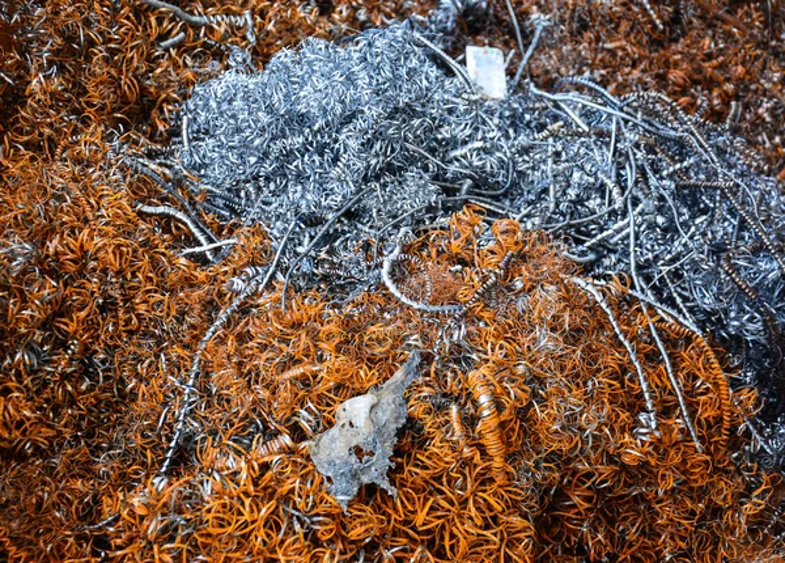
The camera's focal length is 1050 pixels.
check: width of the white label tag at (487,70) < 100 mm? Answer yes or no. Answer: Yes.
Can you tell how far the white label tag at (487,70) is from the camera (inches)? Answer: 65.2 in from the camera.
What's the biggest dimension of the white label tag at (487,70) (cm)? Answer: I'd say 9.0 cm.
